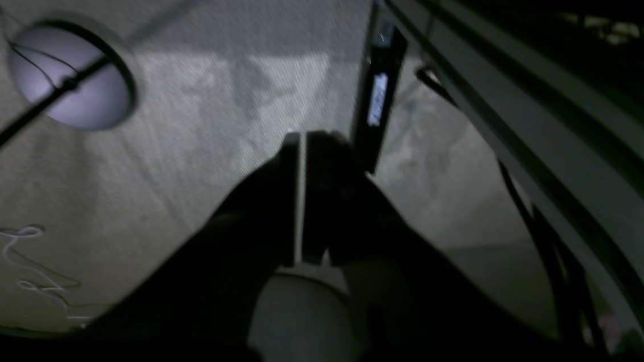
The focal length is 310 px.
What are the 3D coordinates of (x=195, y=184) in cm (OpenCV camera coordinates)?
(-27.5, 0.8, 66.6)

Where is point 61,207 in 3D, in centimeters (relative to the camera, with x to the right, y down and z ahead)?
(-60.4, 6.1, 69.6)

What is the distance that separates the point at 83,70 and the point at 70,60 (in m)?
0.023

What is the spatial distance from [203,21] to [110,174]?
1.302 feet

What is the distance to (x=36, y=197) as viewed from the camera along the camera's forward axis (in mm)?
679

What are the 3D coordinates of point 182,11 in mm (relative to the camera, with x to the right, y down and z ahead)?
(-209, -255, 450)

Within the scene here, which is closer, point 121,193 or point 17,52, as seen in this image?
point 17,52

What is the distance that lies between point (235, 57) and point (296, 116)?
0.144m

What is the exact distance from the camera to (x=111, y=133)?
0.580 m

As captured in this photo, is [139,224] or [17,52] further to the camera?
[139,224]

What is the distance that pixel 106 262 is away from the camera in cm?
83.0

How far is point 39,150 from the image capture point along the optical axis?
0.598 metres

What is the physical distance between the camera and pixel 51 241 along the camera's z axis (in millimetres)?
771

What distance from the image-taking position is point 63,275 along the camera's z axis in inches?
34.03

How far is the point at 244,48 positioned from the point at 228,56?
0.032m

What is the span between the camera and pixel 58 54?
1.579ft

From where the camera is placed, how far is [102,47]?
0.481 metres

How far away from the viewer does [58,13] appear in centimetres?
44.8

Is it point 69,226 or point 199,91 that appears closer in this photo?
point 199,91

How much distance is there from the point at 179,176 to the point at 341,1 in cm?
46.5

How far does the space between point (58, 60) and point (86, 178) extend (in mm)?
261
